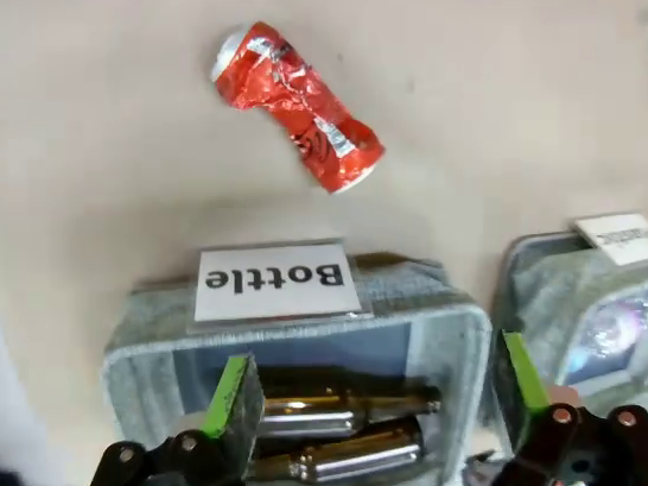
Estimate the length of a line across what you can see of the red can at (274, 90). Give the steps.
Physical size ≈ 12.9 cm
Edge pixels: (226, 39), (360, 180)
Size in the image = sqrt((360 - 226)^2 + (180 - 39)^2) = 195 px
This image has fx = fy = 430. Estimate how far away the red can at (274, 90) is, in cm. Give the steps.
Distance from the camera = focal length * physical size / size in the image = 430 * 12.9 / 195 = 28.4 cm
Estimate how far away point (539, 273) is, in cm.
33.3
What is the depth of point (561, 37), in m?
0.324
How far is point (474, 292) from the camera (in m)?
0.384
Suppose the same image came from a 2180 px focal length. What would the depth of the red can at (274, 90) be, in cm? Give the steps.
Distance from the camera = focal length * physical size / size in the image = 2180 * 12.9 / 195 = 144.2 cm
